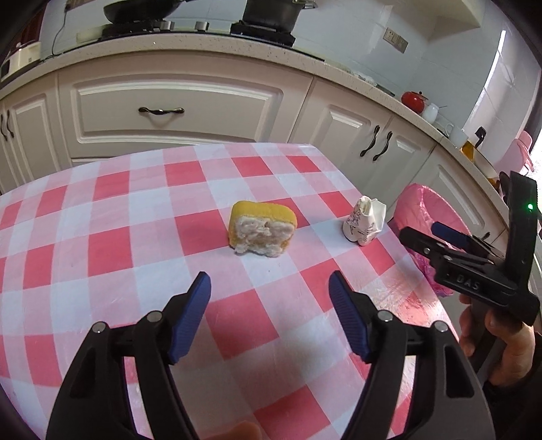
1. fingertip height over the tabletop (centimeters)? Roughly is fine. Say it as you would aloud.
Eight centimetres.
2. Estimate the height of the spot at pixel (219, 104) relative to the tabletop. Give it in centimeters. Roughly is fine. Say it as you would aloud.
Two centimetres.
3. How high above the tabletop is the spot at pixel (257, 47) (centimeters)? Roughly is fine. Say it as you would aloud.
Nineteen centimetres.
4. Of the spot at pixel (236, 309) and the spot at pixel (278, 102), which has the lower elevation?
The spot at pixel (236, 309).
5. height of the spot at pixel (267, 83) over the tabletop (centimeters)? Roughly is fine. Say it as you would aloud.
Ten centimetres.
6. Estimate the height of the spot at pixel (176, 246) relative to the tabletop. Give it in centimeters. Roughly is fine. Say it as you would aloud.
Zero centimetres.
